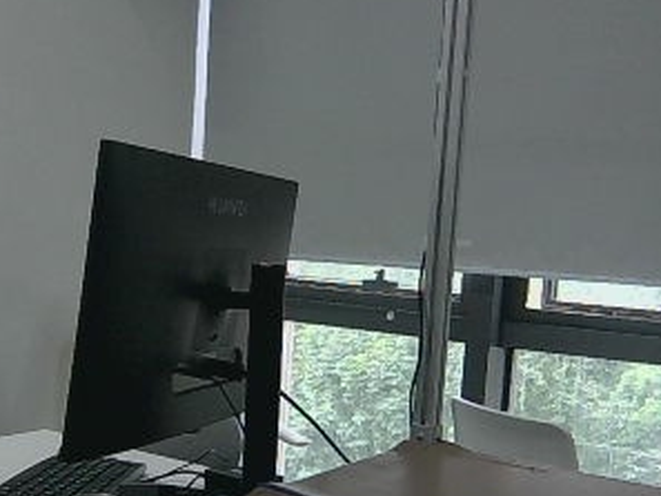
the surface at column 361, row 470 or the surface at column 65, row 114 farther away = The surface at column 65, row 114
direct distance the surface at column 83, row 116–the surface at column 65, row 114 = 0.07 meters
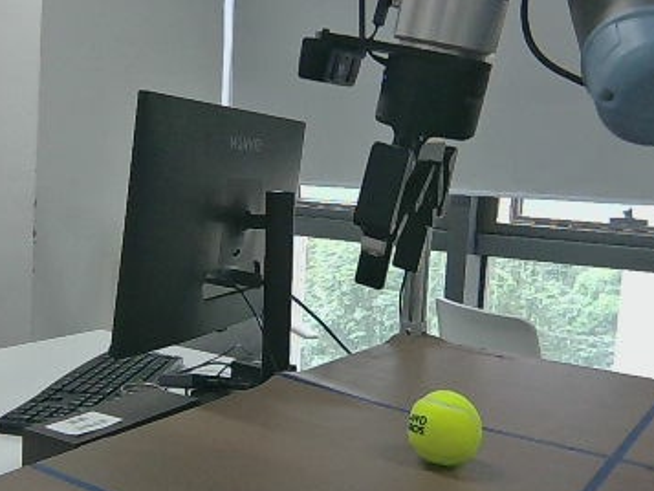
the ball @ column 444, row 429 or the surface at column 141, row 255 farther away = The surface at column 141, row 255
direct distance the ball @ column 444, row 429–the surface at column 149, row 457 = 0.27 meters
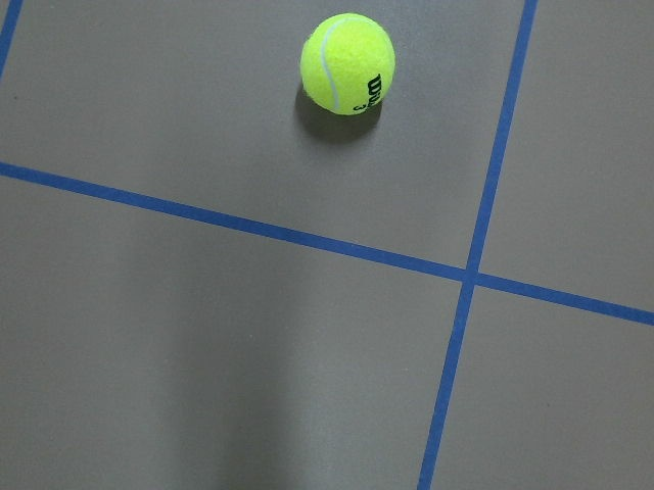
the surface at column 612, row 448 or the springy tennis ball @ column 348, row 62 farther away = The surface at column 612, row 448
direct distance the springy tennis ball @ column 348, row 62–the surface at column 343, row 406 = 0.25 meters
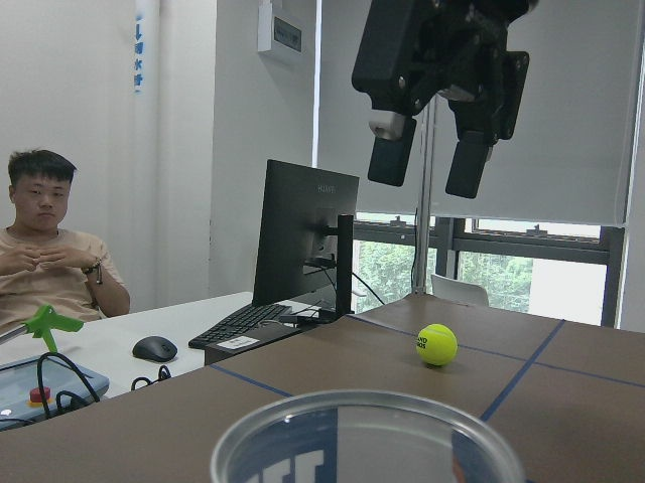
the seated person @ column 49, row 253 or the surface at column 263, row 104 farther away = The surface at column 263, row 104
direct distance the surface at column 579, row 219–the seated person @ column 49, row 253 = 2.26 meters
